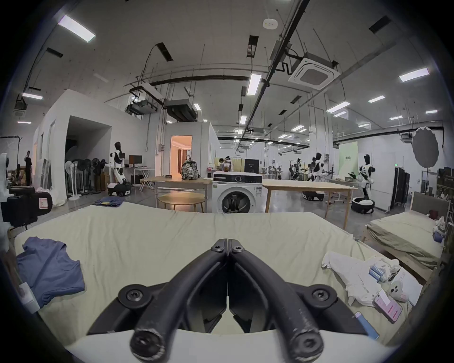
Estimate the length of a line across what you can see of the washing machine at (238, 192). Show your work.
Physical span ≈ 58.6 cm
Opposite edges: (212, 192), (261, 193)
Span in pixels = sqrt((261 - 212)^2 + (193 - 192)^2) = 49 px
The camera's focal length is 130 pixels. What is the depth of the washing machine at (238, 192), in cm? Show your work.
Distance from the camera = focal length * physical span / span in pixels = 130 * 58.6 / 49 = 155.5 cm
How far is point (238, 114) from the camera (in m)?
8.288
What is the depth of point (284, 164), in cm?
727.4
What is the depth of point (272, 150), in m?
7.784
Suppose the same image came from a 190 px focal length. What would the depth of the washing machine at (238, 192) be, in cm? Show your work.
Distance from the camera = focal length * physical span / span in pixels = 190 * 58.6 / 49 = 227.2 cm
